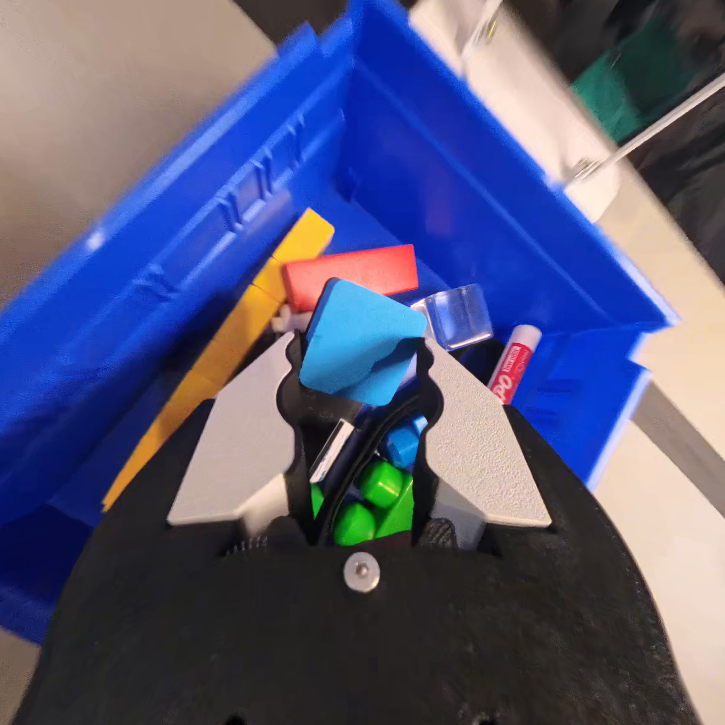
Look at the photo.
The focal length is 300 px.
Question: What's the distance to pixel [351, 226] from the camera position? (Unit: centimeters) No need to be exact. Format: JSON
Answer: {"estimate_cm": 22}

Question: Could you work out the distance between pixel [532, 145] and pixel [31, 92]? (Unit: centimeters) No need to be exact. Format: JSON
Answer: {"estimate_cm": 35}

Question: I want to know how far pixel [31, 92] is from the camera. (Unit: centimeters) No need to be exact. Format: JSON
Answer: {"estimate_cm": 17}

